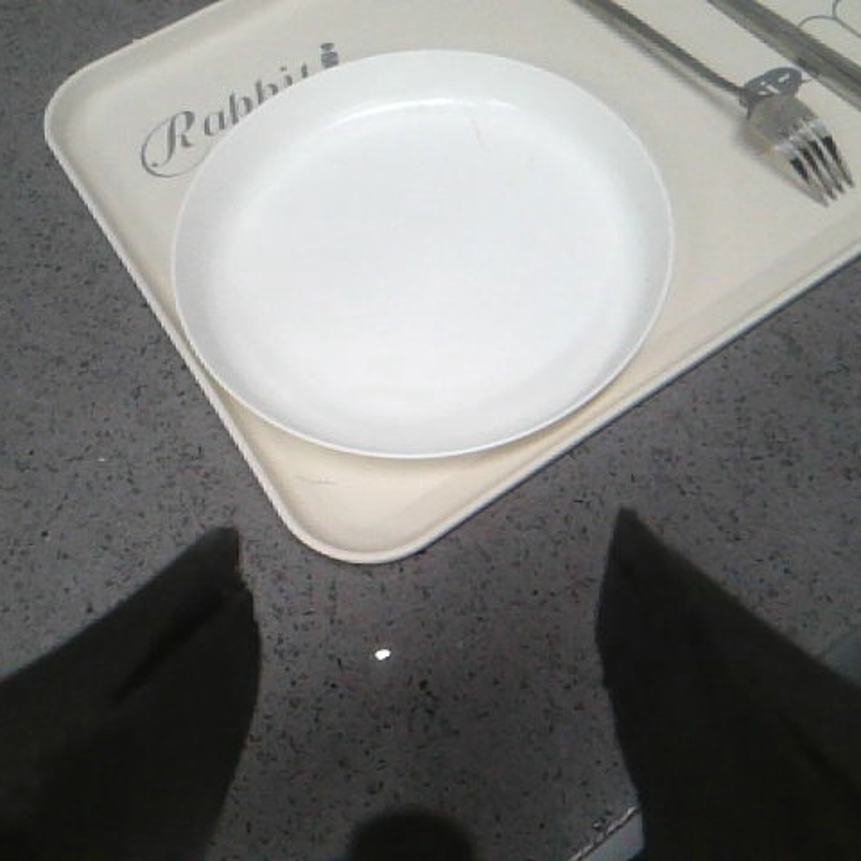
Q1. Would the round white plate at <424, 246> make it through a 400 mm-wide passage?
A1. yes

